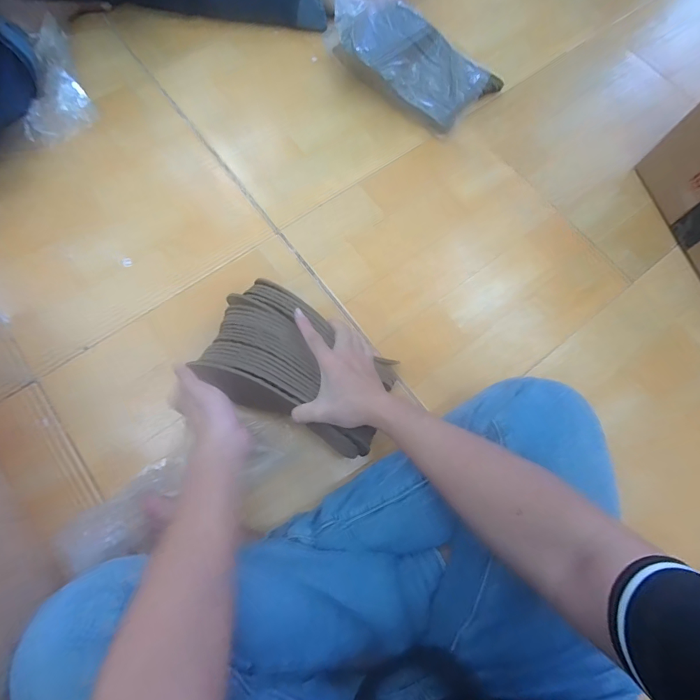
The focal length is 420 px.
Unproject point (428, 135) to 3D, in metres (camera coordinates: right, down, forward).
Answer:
(0.135, -0.380, 0.732)

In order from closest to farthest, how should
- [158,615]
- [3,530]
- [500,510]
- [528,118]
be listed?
[158,615], [500,510], [3,530], [528,118]

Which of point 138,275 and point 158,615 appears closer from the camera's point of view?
point 158,615

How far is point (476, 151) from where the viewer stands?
2.447ft

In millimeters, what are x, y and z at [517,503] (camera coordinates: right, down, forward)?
(134, 124, 353)

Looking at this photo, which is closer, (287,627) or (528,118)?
(287,627)

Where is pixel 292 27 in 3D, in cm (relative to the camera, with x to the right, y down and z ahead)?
(-11.3, -61.7, 76.6)

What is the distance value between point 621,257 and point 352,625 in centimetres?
66.5

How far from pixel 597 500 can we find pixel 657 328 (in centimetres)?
39.3

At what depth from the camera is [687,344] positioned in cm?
65.8

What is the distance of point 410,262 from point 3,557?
63.0 centimetres

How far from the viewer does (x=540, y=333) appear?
0.64m

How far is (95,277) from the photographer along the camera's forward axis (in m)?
0.59

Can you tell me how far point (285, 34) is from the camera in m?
0.76

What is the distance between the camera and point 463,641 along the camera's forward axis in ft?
1.32

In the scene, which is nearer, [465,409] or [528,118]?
[465,409]

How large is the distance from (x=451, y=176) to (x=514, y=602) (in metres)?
0.62

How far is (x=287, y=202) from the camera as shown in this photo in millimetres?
668

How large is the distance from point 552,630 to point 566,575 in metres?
0.10

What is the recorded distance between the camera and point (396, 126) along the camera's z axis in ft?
2.33

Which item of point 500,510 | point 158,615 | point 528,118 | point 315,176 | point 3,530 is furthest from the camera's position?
point 528,118

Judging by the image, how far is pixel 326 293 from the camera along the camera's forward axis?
623 millimetres

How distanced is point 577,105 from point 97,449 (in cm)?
97.0
